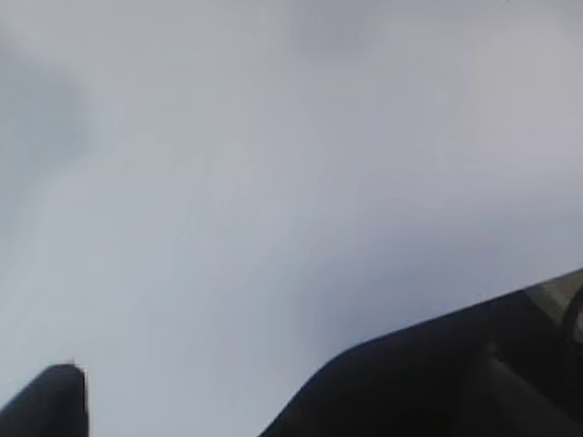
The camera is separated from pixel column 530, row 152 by 29.6 cm.
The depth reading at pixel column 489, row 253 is 29.8 cm.
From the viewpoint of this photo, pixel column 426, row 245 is 29.1 cm away.
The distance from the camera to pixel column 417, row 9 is 27.6 cm.
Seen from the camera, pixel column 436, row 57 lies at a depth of 28.0 cm.
